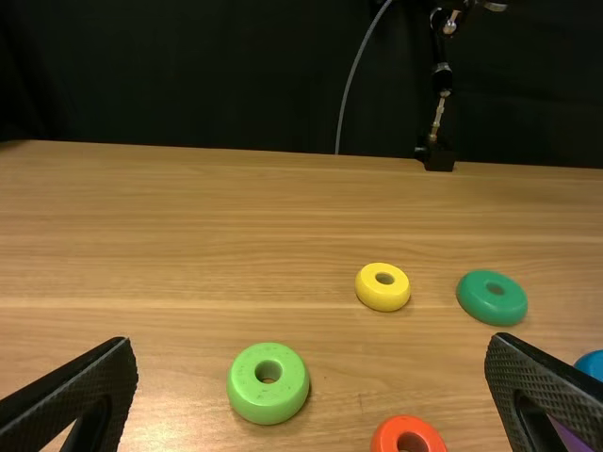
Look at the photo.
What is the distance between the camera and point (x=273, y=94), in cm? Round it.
64 centimeters

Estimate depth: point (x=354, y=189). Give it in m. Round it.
0.52 meters

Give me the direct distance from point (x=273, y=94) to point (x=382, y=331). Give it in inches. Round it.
19 inches

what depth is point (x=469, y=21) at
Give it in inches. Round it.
19 inches

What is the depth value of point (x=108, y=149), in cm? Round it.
56 centimeters

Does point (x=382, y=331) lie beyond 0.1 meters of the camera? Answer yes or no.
Yes

